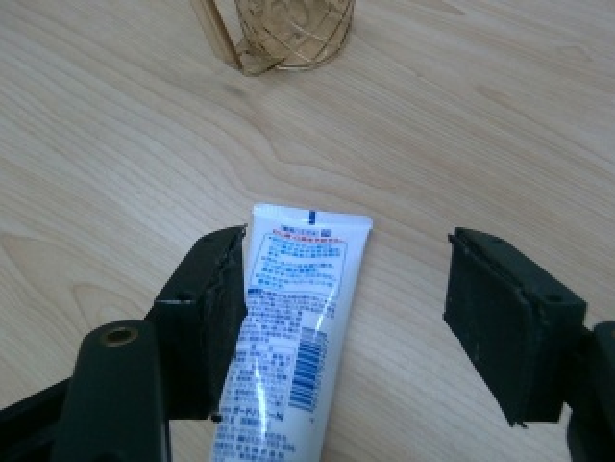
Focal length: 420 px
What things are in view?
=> A white tube with printed text, two black gripper fingers, a wood-grain surface and part of a tan woven or wire object.
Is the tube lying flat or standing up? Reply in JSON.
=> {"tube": "lying flat"}
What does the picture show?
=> A white tube with blue printed text and a barcode lies on a light wood-grain surface between two black gripper fingers, with part of a woven or wire object behind it.
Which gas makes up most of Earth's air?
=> Nitrogen
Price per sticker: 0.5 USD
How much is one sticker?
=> One sticker costs 0.5 USD.
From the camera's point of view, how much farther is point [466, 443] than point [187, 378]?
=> 0.104 m
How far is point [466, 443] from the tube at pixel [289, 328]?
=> 0.090 m
